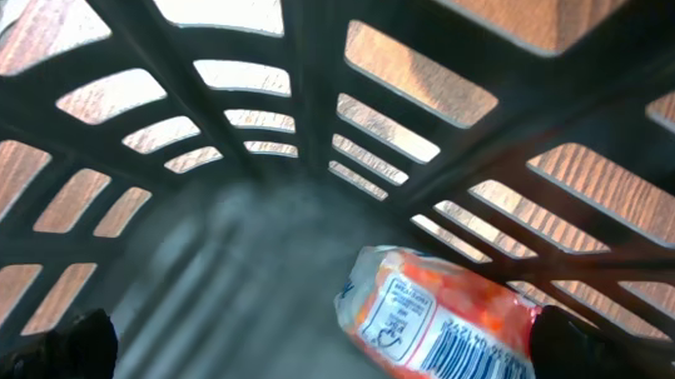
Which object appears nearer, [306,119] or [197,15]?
[306,119]

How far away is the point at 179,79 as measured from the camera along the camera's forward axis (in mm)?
93

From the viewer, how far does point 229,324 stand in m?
0.14

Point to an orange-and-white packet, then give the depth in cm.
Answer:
(445,325), 9.3 cm

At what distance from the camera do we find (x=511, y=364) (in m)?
0.09

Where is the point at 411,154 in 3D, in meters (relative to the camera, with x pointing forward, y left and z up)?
(0.095, -0.017, 0.008)

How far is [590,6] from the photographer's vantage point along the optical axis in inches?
7.77

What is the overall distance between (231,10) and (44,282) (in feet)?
0.46

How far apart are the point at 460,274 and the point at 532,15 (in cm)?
15.4

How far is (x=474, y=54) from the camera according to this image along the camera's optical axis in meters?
0.06

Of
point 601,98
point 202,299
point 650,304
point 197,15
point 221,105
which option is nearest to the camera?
point 601,98

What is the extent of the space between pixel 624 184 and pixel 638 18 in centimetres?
17.6

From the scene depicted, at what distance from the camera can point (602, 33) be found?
0.143 ft

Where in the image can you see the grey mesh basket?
[299,75]

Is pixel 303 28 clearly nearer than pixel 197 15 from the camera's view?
Yes

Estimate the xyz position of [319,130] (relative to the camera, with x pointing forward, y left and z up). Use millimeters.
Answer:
(111, 5, 16)

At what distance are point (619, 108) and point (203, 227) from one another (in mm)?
131

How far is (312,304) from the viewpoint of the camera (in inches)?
5.75

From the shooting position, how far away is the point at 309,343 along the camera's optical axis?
0.14 m
